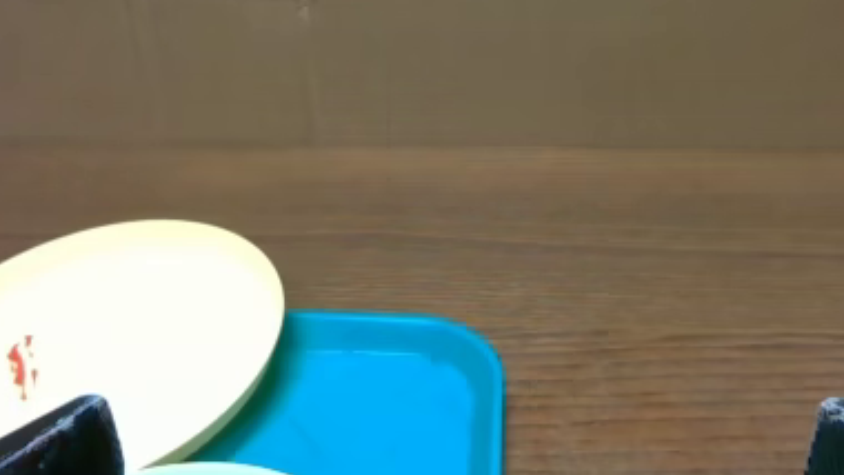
Laterally, the turquoise tray located at (369, 418) lies away from the gripper tips by 4cm to the left.
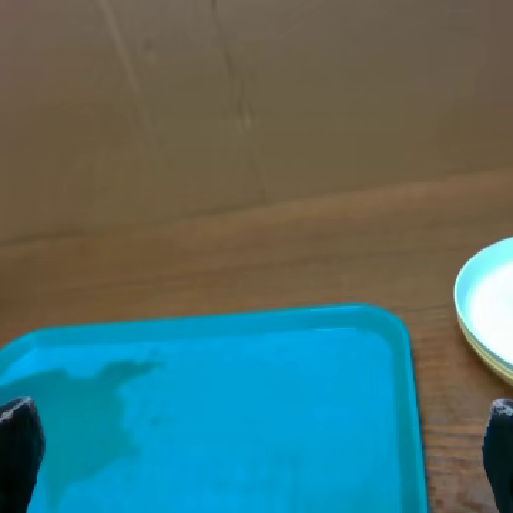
Laterally, the turquoise tray located at (238, 412) lies away from the gripper tips by 2cm to the left.
